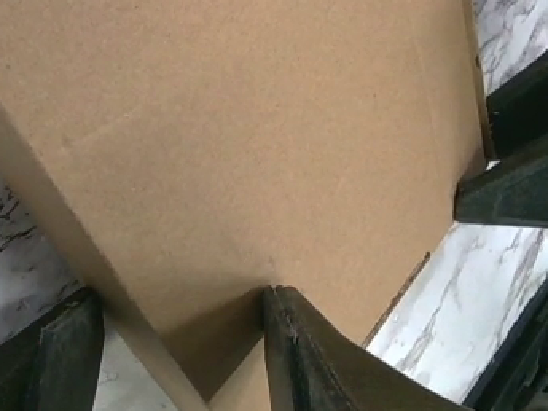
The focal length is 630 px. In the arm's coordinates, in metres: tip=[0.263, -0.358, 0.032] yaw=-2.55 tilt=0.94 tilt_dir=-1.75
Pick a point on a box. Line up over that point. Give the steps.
Box: at (198, 39)
Where the gripper would land: (182, 299)
Error right in the image: about -0.011 m, ignoring height (the point only appears right of the landing spot because of the viewpoint)
Error up in the image: about 0.059 m
Image right, in the arm's axes = (cos(yaw), sin(yaw)) = (cos(-2.55), sin(-2.55)) = (-0.830, -0.558)
Image up, in the arm's axes = (-sin(yaw), cos(yaw)) = (0.558, -0.830)
Move = error right * image right + error up * image up = -0.011 * (-0.830, -0.558) + 0.059 * (0.558, -0.830) = (0.042, -0.043) m
Target = tip + move = (0.263, -0.358) + (0.042, -0.043) = (0.305, -0.401) m
Length of the move = sqrt(0.042^2 + (-0.043)^2) = 0.060 m
Lined up to begin with (within 0.02 m)? 0.060 >= 0.02, so no
